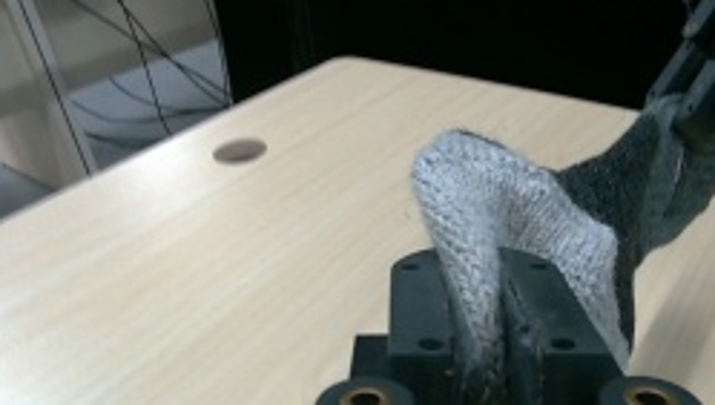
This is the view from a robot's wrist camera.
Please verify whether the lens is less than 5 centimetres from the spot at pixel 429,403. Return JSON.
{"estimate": false}
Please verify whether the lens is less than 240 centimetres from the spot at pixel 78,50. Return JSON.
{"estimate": true}
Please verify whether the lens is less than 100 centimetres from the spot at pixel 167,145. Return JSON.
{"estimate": true}
